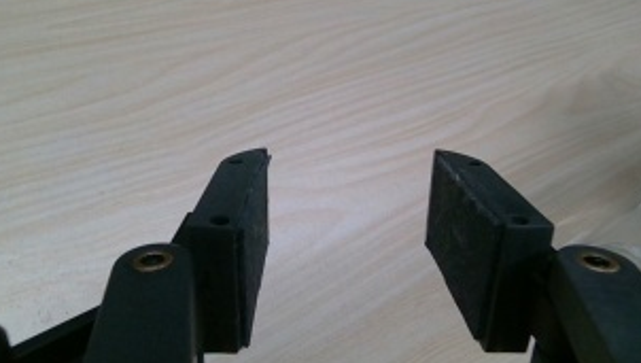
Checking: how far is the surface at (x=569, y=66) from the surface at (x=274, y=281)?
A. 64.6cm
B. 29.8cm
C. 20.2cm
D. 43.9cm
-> B. 29.8cm
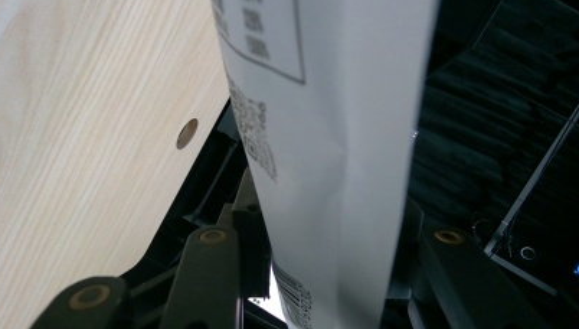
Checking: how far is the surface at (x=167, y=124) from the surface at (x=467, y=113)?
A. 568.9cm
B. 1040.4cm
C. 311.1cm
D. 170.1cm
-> D. 170.1cm
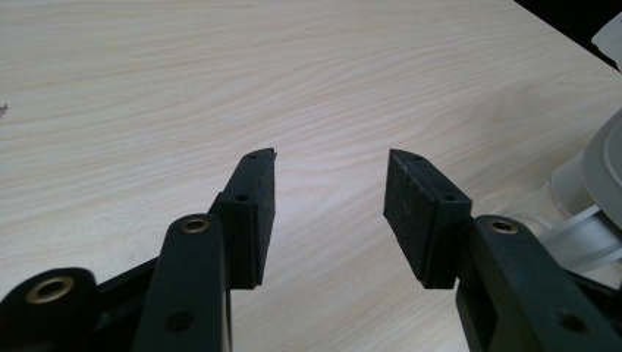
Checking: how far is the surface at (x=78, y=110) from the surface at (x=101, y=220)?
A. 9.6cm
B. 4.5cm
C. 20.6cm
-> A. 9.6cm
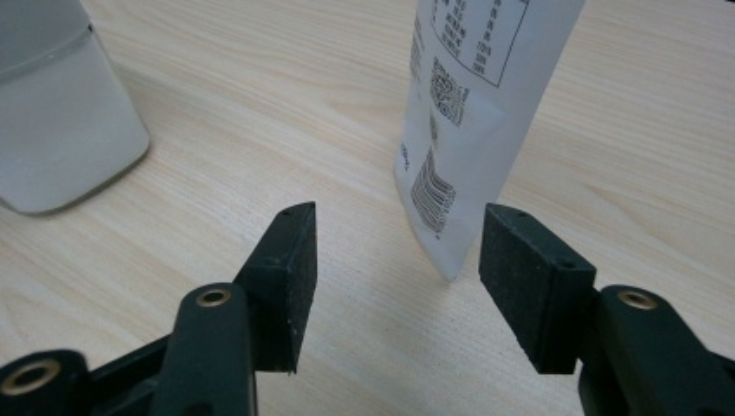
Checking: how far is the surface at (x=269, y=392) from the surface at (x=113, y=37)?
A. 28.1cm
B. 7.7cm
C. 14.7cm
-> A. 28.1cm
